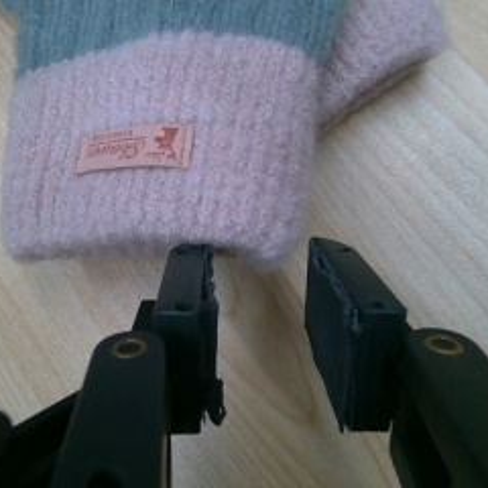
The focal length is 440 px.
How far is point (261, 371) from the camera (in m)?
0.125
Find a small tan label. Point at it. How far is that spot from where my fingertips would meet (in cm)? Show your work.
Where the fingertips would meet: at (255, 269), depth ≈ 11.2 cm
Small tan label: at (141, 147), depth ≈ 10.6 cm
Ahead = object depth - fingertip depth = 10.6 - 11.2 = -0.6 cm
Right of the fingertips ≈ -2.8 cm
Down from the fingertips ≈ -3.0 cm
Total distance = √(ahead² + right² + down²) = √((-0.6)² + (-2.8)² + (-3.0)²) = 4.1 cm
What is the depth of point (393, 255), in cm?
12.4
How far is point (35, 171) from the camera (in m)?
0.112
